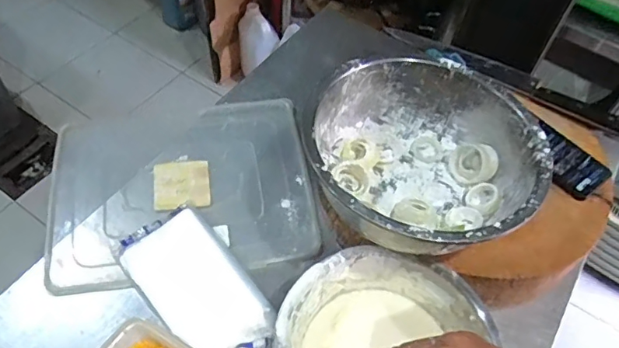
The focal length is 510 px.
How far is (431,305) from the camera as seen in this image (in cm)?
61.8

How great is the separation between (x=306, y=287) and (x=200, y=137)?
0.315 meters

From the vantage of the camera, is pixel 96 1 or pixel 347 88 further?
pixel 96 1

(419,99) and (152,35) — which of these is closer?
(419,99)

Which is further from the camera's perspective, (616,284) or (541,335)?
(616,284)

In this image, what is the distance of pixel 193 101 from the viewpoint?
1.865 metres

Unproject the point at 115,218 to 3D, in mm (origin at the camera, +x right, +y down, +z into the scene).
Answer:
(-263, 61, 686)

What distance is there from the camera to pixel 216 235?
669mm

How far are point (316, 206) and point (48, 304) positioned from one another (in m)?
0.361

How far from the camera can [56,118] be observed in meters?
1.837

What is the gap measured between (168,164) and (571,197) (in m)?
0.556

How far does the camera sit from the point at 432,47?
31.82 inches

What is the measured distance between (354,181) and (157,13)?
167.8 cm

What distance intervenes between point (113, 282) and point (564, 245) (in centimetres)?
56.2

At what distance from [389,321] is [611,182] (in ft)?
3.966

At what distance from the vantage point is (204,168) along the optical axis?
0.737 metres

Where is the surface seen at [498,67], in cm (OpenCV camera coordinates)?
(29.7, -16.6, 79.3)

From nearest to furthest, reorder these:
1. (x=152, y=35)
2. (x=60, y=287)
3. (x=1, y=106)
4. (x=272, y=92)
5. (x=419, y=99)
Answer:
(x=60, y=287) < (x=419, y=99) < (x=272, y=92) < (x=1, y=106) < (x=152, y=35)

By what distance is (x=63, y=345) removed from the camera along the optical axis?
59.2cm

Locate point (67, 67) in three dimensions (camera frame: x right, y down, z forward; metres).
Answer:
(-0.886, -0.391, 1.850)

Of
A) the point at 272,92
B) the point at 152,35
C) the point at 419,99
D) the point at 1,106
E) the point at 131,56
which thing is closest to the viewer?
the point at 419,99

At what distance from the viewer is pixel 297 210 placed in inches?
28.28

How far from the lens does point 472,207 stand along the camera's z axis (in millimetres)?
631
